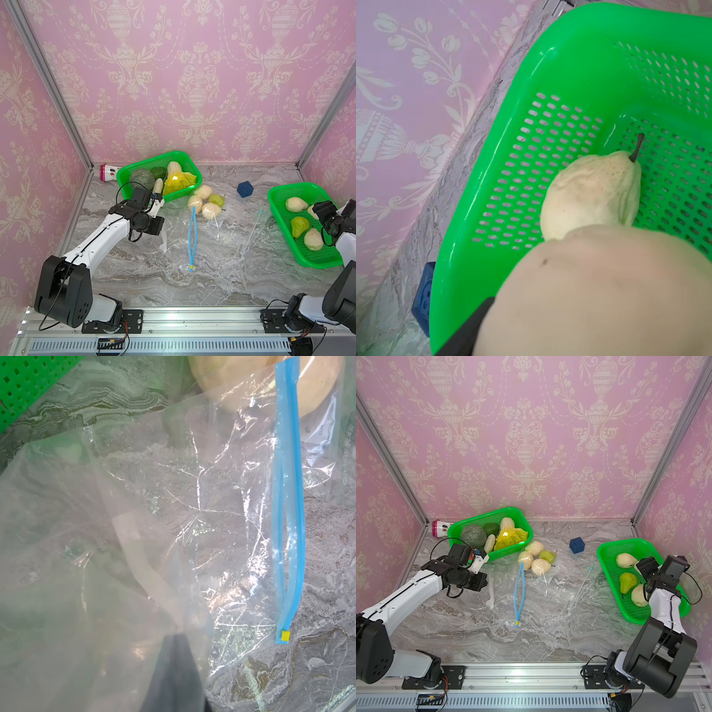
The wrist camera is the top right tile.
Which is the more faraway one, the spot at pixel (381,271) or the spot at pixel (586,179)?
The spot at pixel (381,271)
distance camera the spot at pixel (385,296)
23.8 in
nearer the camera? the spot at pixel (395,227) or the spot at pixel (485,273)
The spot at pixel (485,273)
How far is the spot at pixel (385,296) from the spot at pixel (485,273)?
15.4 in
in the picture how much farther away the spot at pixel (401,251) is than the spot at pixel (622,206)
15.4 in
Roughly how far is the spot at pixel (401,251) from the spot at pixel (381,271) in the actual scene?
3.6 in
